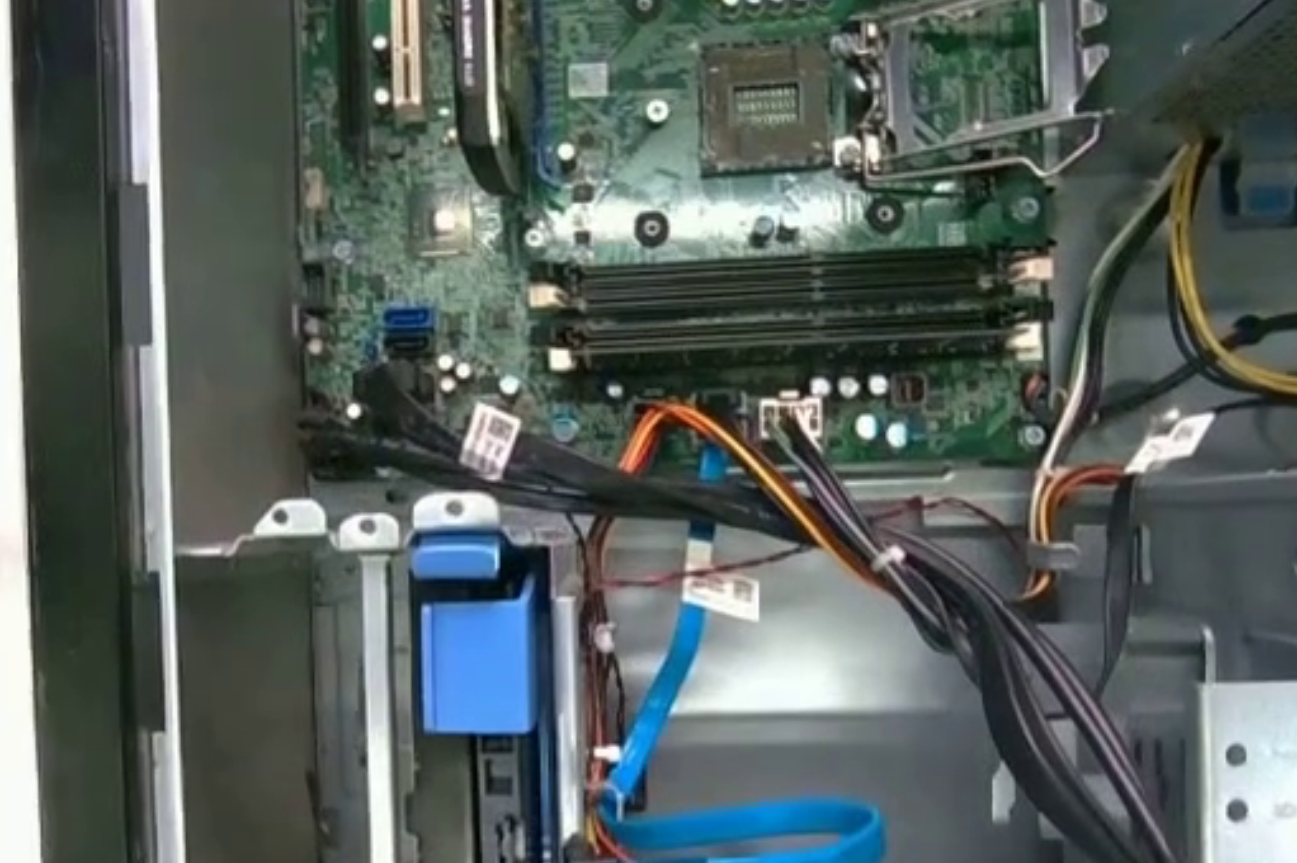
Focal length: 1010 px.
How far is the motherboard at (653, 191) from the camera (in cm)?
33.2
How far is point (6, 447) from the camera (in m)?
0.386
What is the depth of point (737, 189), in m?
0.331
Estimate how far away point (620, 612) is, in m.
0.353
